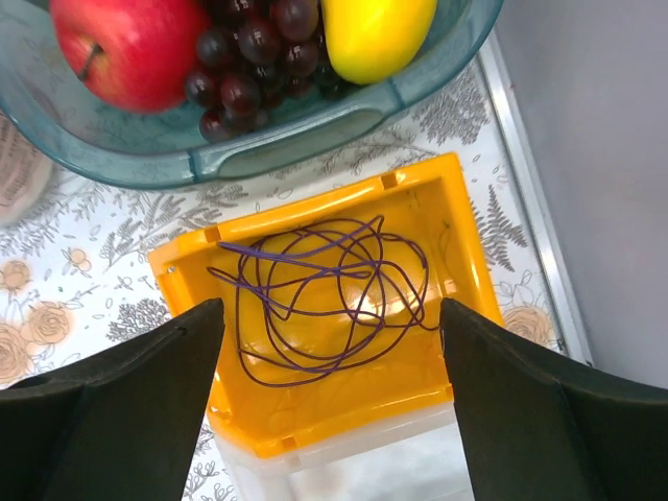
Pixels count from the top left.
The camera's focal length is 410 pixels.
lateral move to align with the orange tray @ (x=244, y=412): left by 2.0 in
fingertips to the teal fruit basket @ (x=47, y=117): 6.2 in
